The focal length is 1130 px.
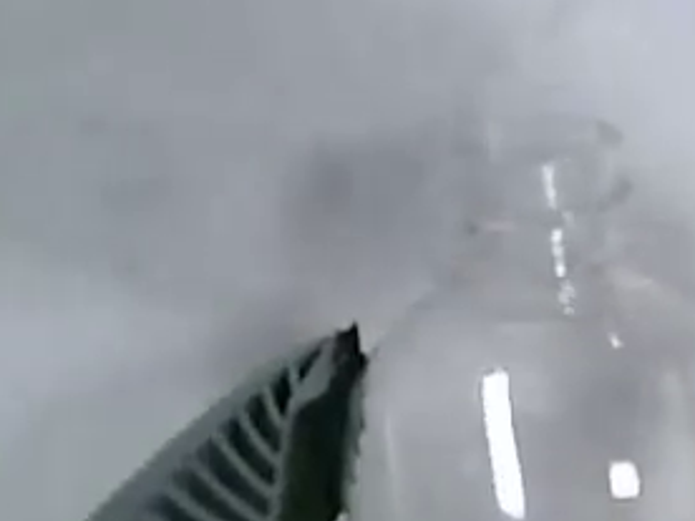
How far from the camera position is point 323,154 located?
0.129 meters

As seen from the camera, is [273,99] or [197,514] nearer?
[197,514]

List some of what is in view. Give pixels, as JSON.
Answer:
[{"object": "uncapped bottle", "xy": [545, 471]}]

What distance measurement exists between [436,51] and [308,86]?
1.5 centimetres

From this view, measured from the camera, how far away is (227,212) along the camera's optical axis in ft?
0.435

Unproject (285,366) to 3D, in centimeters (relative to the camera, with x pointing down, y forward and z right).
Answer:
(1.1, 12.5, -0.7)

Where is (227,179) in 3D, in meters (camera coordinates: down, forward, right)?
(-0.009, 0.131, -0.013)

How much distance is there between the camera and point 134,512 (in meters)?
0.104

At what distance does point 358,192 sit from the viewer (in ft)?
0.426

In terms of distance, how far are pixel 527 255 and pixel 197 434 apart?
0.038m

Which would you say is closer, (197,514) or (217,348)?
(197,514)

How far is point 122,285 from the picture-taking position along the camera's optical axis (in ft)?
0.449

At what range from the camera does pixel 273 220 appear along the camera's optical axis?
132 mm

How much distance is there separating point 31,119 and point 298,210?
0.031 m

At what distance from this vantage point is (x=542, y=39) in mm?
122

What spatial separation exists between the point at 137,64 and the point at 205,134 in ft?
0.034

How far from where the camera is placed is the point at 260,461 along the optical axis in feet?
0.363
